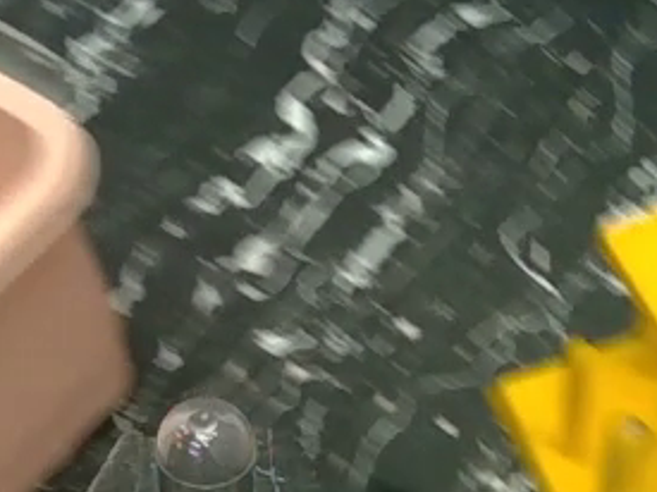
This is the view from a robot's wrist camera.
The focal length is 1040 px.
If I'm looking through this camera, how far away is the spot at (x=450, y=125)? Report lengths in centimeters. Somewhere near 50.1 cm.
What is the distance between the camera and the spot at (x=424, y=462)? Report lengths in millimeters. Estimated at 399 mm.
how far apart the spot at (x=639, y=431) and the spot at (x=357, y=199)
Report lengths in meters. Estimated: 0.175 m.
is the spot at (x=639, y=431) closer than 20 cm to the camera no
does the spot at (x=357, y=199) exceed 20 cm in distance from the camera yes
